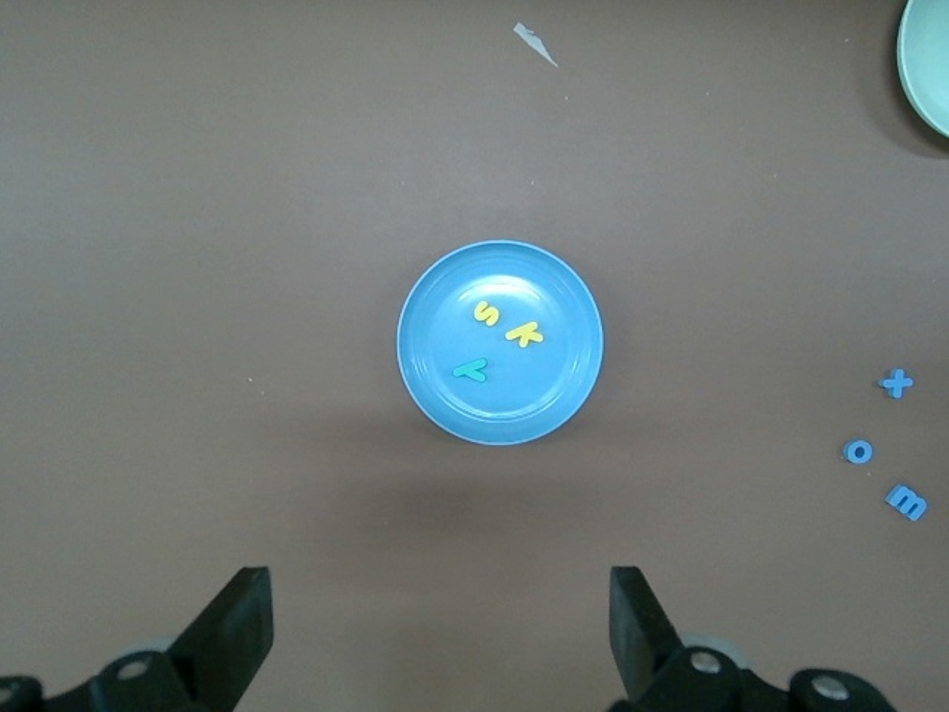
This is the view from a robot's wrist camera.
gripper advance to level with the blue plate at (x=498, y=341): 16.2 inches
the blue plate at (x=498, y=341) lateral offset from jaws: right by 1.1 inches
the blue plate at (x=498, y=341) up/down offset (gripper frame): up by 1.8 inches
